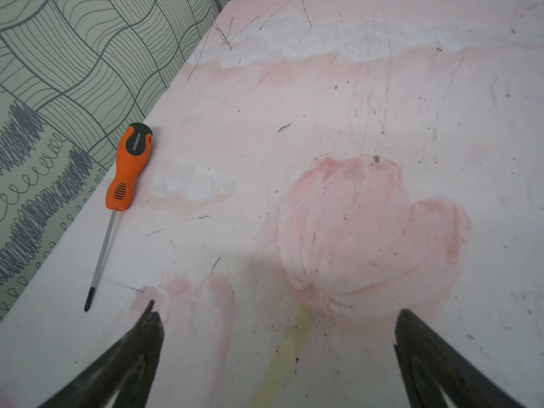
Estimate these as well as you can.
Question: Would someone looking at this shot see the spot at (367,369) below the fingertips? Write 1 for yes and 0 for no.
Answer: 1

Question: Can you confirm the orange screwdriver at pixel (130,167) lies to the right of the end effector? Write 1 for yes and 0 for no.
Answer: 0

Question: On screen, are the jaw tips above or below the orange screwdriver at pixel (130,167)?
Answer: below

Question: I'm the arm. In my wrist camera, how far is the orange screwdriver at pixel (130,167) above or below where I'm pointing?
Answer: 0.3 inches up

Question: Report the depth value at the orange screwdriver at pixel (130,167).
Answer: 8.5 inches

